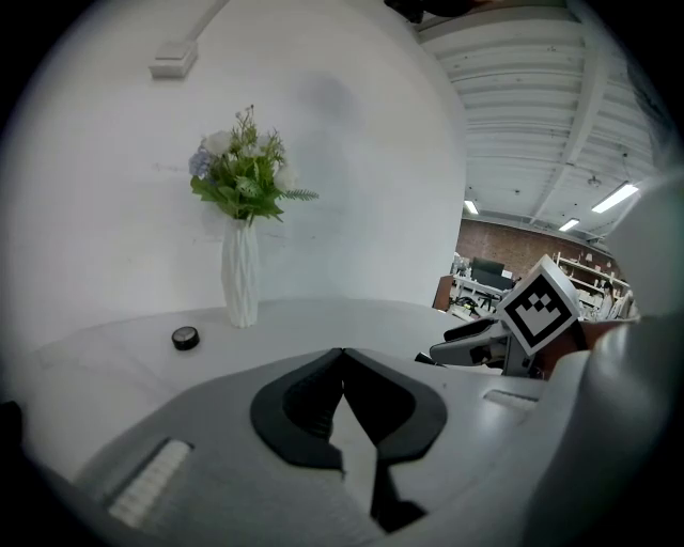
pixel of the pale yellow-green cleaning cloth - Not in this picture.
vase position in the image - (x=241, y=271)
